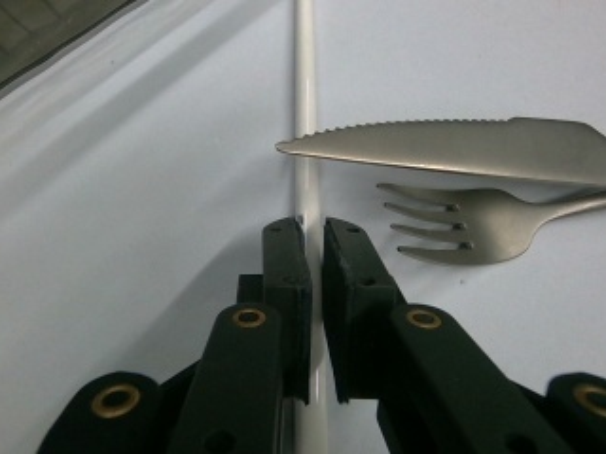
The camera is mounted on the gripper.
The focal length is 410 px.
Question: How much is the distance from the steel knife at 489,148 to the thin white stick at 307,114?
Answer: It comes to 5.4 cm.

Question: Could you estimate how far the fork at 461,222 is from the camera?
Answer: I'd say 12.6 cm.

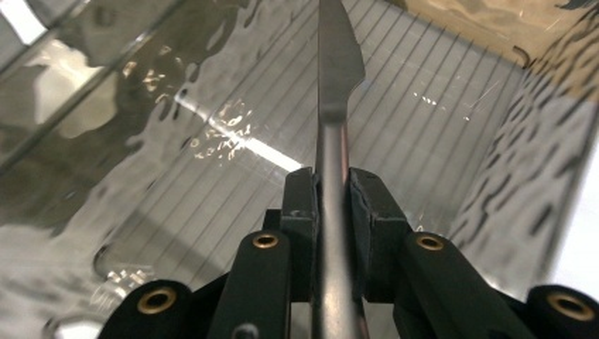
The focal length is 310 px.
Question: How much is the distance from the surface at 188,122 to the surface at 307,41?
Answer: It comes to 9.4 cm.

Question: Could you estimate how far the surface at 163,129 is from the camera?
Answer: I'd say 14.8 cm.

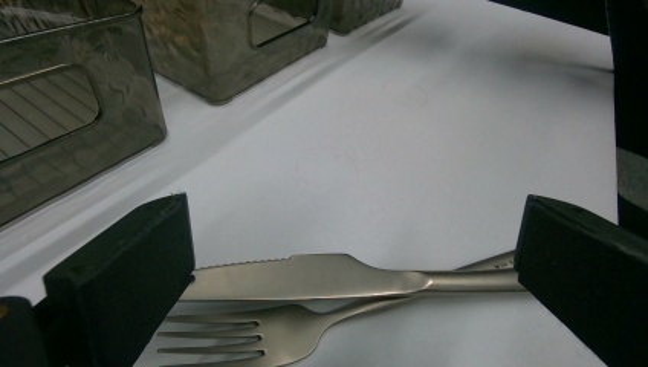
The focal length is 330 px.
Question: How much is the distance from the knife at 306,276 to the fork at 289,332?
Answer: It comes to 2.5 cm.

Question: Could you estimate how far the knife at 306,276 is from the camera?
Answer: I'd say 14.0 cm.

